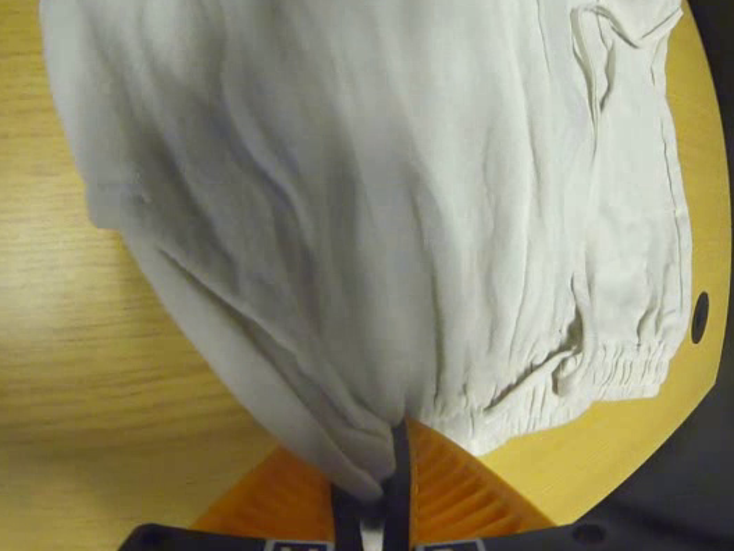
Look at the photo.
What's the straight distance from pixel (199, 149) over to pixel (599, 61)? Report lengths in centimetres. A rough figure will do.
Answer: 23 cm
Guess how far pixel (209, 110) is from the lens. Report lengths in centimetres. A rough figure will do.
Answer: 11 cm
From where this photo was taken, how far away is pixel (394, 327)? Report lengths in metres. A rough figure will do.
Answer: 0.14 m
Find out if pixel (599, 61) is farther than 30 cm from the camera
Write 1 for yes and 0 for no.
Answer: 0
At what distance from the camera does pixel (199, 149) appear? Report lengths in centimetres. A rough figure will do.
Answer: 11 cm
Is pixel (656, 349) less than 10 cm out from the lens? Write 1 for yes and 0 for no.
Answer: 0
